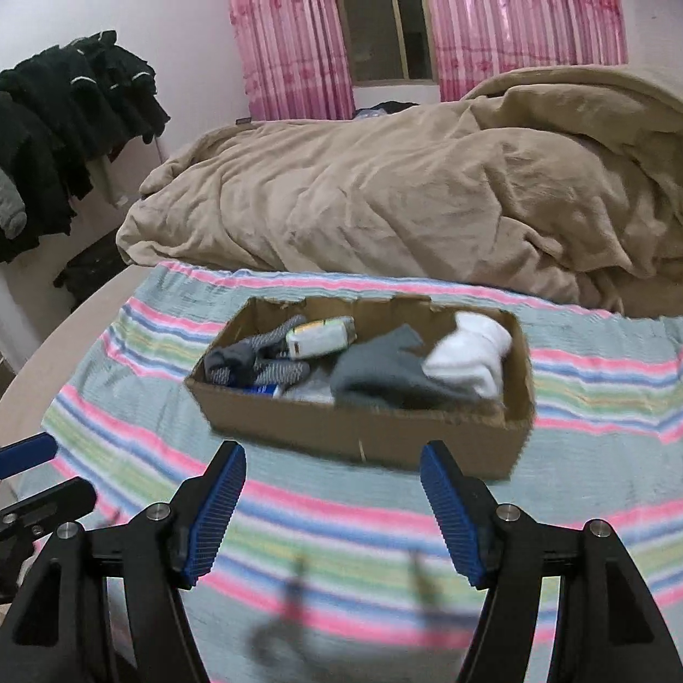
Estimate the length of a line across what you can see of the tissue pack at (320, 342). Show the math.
True size ≈ 2.8 cm
Edge pixels: (316, 320), (324, 356)
Apparent size = √((324 − 316)² + (356 − 320)²) = 37 px
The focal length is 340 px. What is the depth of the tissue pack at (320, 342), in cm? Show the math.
Depth = focal length × true size ÷ apparent size = 340 × 2.8 ÷ 37 = 25.7 cm
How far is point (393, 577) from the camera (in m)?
0.181
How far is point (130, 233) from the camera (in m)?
0.668
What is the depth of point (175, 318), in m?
0.427
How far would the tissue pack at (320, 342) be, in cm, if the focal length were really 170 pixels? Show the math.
Depth = focal length × true size ÷ apparent size = 170 × 2.8 ÷ 37 = 12.9 cm
